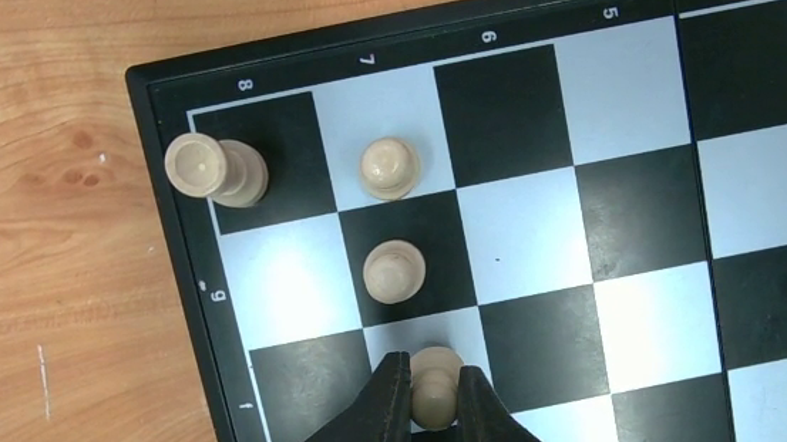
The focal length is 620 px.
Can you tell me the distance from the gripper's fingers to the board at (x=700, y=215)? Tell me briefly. Close to 83 mm.
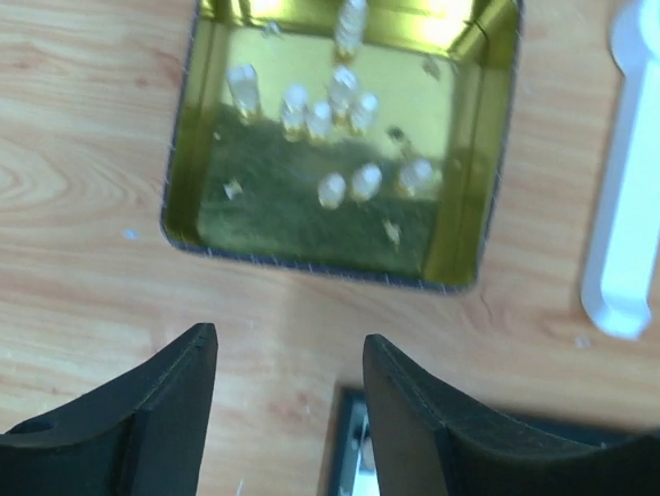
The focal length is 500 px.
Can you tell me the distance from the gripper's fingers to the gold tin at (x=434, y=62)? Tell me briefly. Close to 240 mm.
